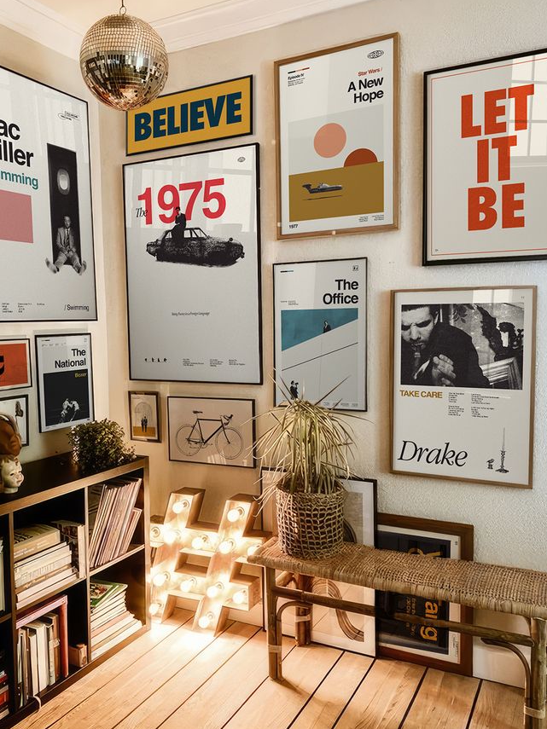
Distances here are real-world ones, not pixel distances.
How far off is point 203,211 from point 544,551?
6.30 feet

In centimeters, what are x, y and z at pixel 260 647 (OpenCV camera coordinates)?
(-5, 118, 255)

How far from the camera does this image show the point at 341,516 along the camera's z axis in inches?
90.3

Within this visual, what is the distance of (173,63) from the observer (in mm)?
2795

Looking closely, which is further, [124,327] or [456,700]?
[124,327]

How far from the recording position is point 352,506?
2.48 m

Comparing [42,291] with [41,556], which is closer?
[41,556]

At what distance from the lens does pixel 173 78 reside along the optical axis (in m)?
2.80

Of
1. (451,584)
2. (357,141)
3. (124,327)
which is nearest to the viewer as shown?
(451,584)

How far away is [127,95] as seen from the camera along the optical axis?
6.23ft

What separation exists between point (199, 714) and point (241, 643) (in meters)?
0.49

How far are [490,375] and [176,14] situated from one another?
6.59 feet

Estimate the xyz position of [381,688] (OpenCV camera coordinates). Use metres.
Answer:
(0.39, 1.19, 2.27)

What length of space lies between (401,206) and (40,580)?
6.33 feet

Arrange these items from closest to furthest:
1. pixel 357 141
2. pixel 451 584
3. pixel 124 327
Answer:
pixel 451 584 < pixel 357 141 < pixel 124 327

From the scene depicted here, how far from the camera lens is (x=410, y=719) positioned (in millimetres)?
2094

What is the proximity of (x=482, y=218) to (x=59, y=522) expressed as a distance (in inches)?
77.3

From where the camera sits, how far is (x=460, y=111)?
7.35 feet

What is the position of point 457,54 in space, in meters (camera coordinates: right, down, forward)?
(0.66, -1.11, 2.25)

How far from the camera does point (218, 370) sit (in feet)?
9.03

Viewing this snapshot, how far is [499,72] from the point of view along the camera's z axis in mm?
2175

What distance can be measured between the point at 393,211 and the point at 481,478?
41.2 inches
